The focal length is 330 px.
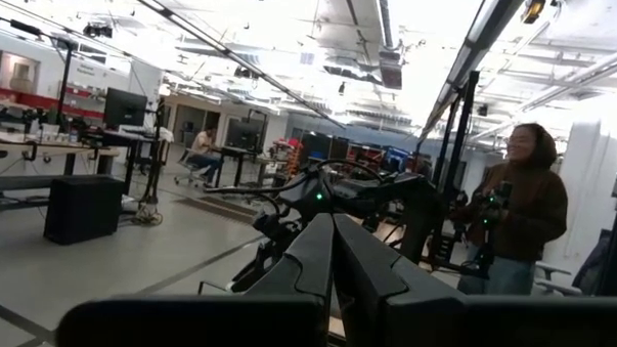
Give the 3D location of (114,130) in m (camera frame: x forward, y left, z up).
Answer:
(3.753, 2.225, 0.492)

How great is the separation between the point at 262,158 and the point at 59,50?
3.103 m

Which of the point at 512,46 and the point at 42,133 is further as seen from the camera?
the point at 512,46

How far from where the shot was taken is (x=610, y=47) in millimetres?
3386

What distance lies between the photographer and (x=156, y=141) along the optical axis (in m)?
4.498

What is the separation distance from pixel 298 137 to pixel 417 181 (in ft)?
16.563

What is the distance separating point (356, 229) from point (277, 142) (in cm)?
549.9

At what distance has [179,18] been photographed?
4.725m

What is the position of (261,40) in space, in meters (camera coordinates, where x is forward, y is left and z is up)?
(5.386, 0.769, 2.172)

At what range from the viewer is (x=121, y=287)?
243.7cm

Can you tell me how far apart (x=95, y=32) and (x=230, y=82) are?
215.4cm

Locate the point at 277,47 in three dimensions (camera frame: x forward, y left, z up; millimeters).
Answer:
(5403, 503, 2059)

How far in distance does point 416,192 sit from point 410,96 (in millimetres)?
5003

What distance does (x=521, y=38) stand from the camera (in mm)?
3473

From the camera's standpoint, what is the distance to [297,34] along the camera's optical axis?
16.307 feet

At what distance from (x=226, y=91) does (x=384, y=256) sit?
583.2cm

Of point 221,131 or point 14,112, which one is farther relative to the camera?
point 221,131

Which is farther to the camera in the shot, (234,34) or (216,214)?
(234,34)

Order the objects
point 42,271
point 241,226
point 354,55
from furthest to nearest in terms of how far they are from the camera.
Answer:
point 354,55 > point 241,226 > point 42,271

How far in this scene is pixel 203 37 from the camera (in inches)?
201.42

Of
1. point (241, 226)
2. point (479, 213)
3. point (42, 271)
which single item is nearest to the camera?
point (479, 213)

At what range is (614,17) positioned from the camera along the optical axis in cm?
296.6

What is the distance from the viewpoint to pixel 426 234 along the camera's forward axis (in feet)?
1.814
